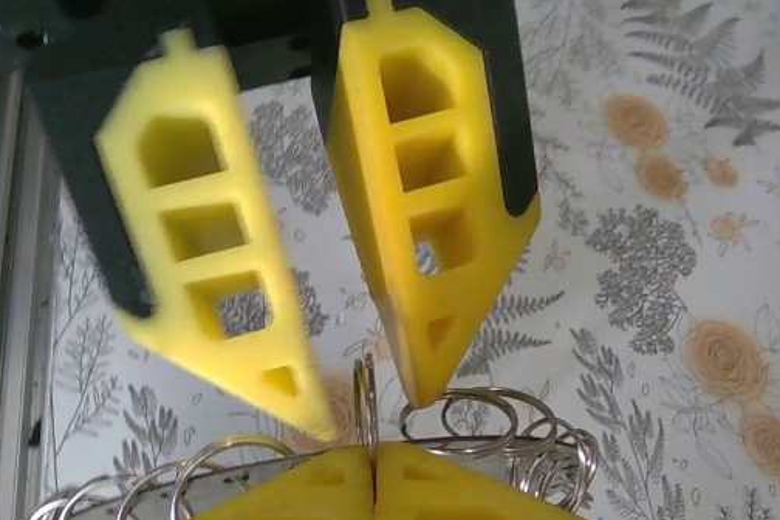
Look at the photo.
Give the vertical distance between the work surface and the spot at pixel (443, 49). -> ~20.0 cm
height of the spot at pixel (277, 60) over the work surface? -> ~16.6 cm
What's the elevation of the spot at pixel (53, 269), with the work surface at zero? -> ~0.0 cm
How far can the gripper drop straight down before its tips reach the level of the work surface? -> ~16.5 cm
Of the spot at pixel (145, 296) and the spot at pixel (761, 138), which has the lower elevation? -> The spot at pixel (761, 138)
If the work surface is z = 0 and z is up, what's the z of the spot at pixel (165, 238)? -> ~18.6 cm
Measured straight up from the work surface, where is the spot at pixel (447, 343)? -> ~17.2 cm
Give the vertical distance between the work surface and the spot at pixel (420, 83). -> ~19.3 cm
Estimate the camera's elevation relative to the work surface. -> ~26.3 cm
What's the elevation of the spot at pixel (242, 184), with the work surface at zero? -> ~19.1 cm
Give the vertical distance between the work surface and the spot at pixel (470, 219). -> ~18.4 cm
